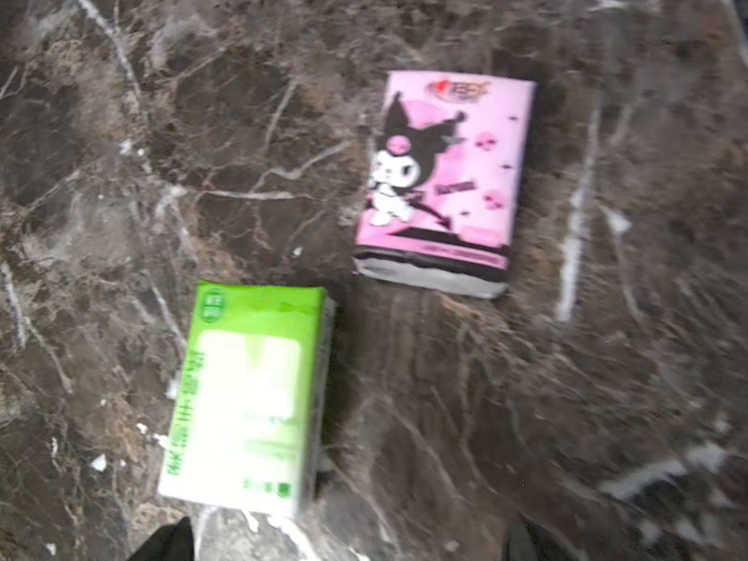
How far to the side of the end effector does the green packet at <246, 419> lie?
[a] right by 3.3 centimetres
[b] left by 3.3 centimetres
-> [b] left by 3.3 centimetres
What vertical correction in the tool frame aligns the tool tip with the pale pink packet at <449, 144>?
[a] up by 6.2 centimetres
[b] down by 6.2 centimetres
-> [a] up by 6.2 centimetres
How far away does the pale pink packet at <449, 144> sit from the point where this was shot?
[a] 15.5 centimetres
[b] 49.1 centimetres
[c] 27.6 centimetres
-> [a] 15.5 centimetres
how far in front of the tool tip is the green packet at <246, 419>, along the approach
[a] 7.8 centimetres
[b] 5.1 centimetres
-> [b] 5.1 centimetres
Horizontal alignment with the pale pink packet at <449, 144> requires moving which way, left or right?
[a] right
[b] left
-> [a] right
